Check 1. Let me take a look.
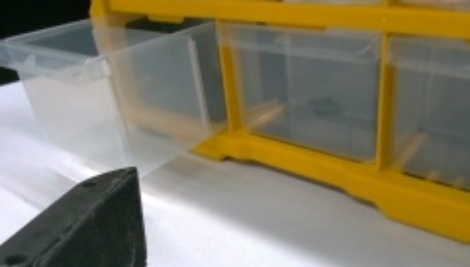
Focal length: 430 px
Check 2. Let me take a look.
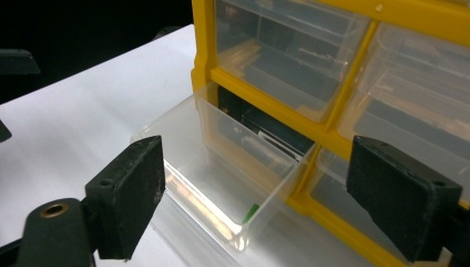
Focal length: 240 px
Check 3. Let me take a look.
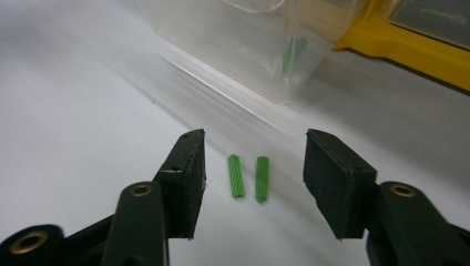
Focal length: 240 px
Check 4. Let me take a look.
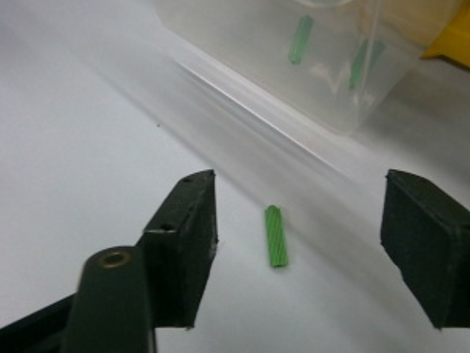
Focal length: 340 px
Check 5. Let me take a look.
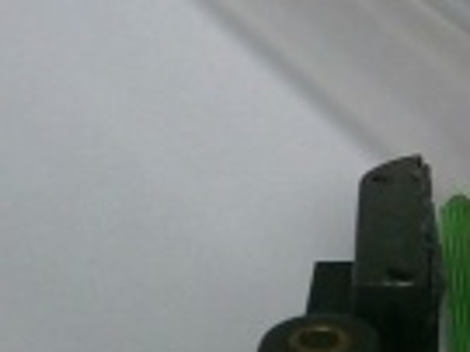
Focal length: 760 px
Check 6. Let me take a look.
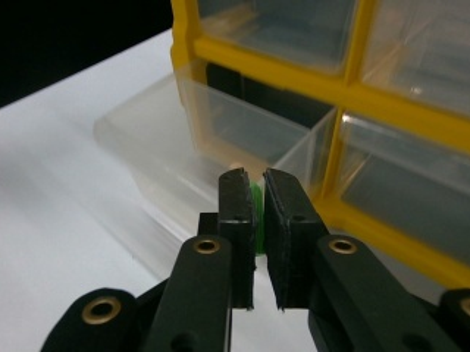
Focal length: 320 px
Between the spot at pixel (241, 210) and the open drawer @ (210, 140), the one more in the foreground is the spot at pixel (241, 210).
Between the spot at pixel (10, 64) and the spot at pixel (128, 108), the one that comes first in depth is the spot at pixel (128, 108).
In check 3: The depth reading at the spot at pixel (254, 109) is 16.2 cm.
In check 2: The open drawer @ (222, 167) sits 29.9 cm from the camera.
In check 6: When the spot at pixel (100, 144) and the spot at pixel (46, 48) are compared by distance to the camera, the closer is the spot at pixel (100, 144).
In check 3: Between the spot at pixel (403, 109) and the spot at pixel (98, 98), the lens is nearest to the spot at pixel (403, 109).
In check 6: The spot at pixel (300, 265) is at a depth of 8.0 cm.
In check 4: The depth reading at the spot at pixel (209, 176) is 9.5 cm.
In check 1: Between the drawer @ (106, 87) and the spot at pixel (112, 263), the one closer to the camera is the spot at pixel (112, 263).
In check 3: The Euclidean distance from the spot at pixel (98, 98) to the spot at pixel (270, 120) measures 13.4 cm.
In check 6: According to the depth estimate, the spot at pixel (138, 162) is 17.9 cm from the camera.
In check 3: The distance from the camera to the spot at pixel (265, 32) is 9.7 cm.
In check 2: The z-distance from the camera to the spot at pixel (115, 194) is 6.3 cm.
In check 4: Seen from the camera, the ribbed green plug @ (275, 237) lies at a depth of 13.6 cm.
